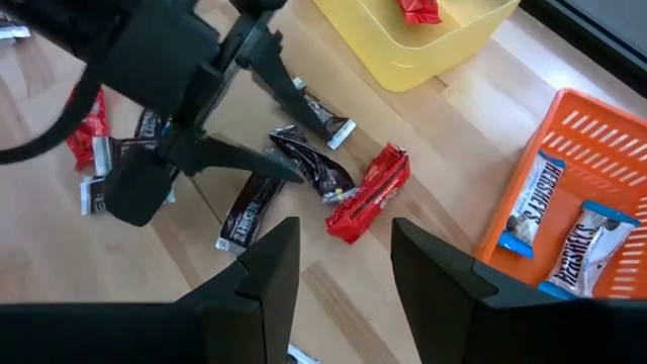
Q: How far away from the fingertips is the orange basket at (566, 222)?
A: 22.9 cm
